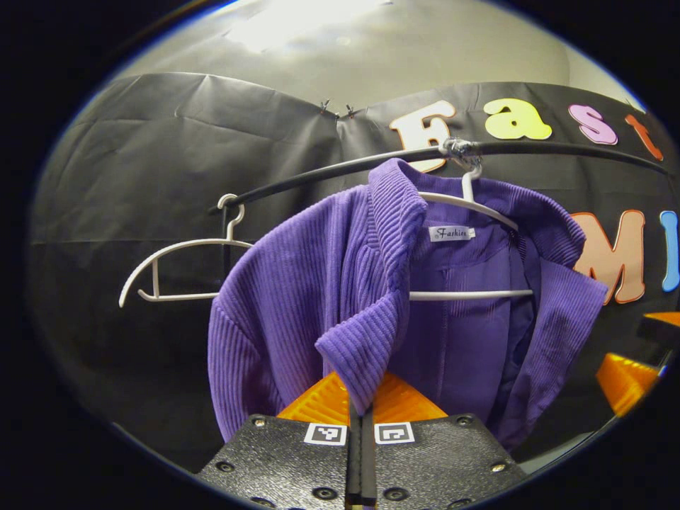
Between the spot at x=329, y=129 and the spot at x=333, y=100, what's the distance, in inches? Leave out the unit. 10.8
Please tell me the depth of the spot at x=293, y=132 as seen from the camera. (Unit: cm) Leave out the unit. 72.2
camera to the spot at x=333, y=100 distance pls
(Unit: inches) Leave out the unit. 36.4
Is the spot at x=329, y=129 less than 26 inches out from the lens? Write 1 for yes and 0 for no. 0
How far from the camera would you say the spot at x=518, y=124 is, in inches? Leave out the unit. 16.6
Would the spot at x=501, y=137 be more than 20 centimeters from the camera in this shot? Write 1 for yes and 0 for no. 1
